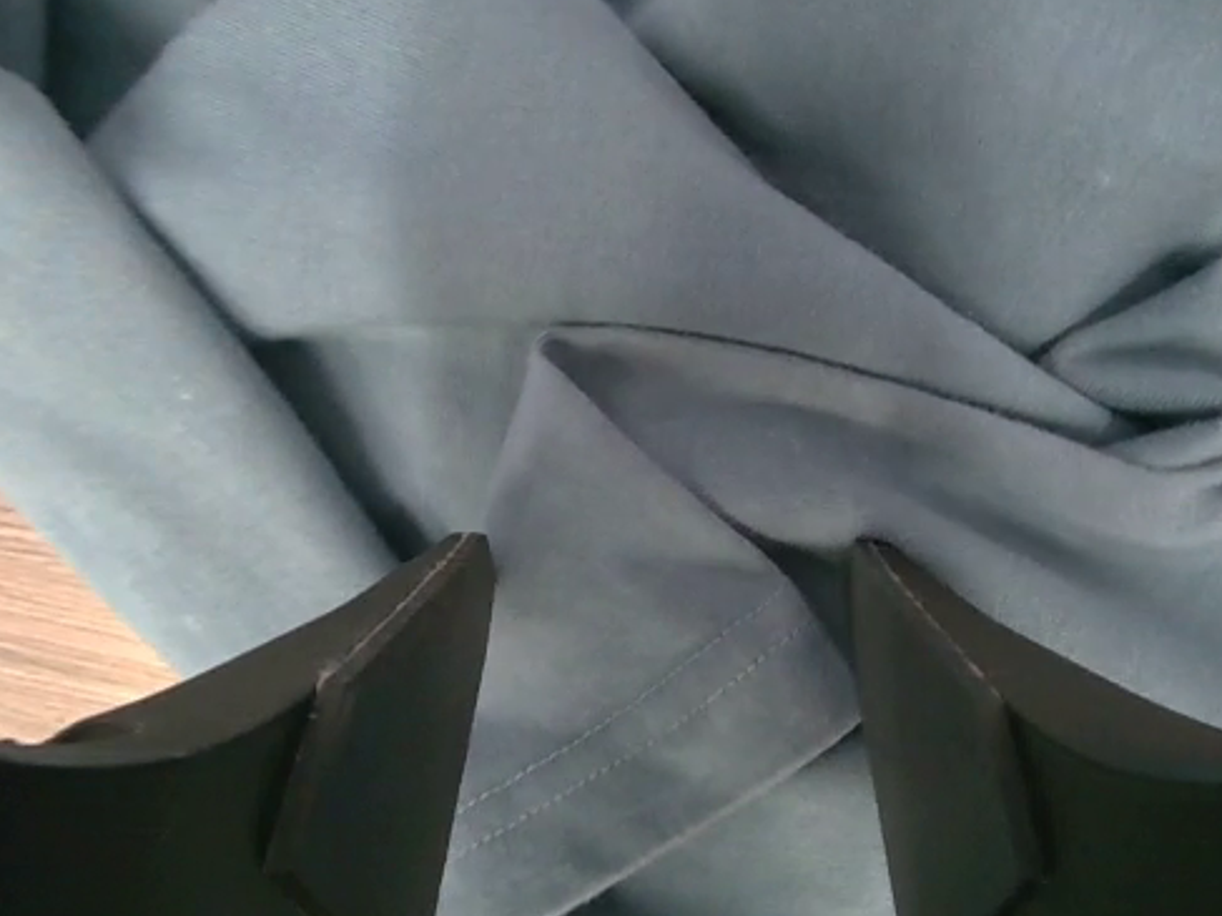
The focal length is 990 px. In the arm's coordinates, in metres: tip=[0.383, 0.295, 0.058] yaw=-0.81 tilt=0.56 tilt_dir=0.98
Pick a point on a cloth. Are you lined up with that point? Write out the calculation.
Cloth: pixel (992, 209)
Spot straight below the gripper: (662, 559)
Offset right in the picture ≈ 0.043 m
Offset up in the picture ≈ 0.053 m
Picture right, in the arm's axes = (cos(yaw), sin(yaw)) = (cos(-0.81), sin(-0.81)) = (0.689, -0.724)
Picture up, in the arm's axes = (-sin(yaw), cos(yaw)) = (0.724, 0.689)
Move = offset right · picture right + offset up · picture up = 0.043 · (0.689, -0.724) + 0.053 · (0.724, 0.689) = (0.068, 0.005) m
Target = tip + move = (0.383, 0.295) + (0.068, 0.005) = (0.451, 0.300) m
Length of the move = √(0.068² + 0.005²) = 0.068 m
Lined up (within 0.02 m)? 0.068 ≥ 0.02, so no
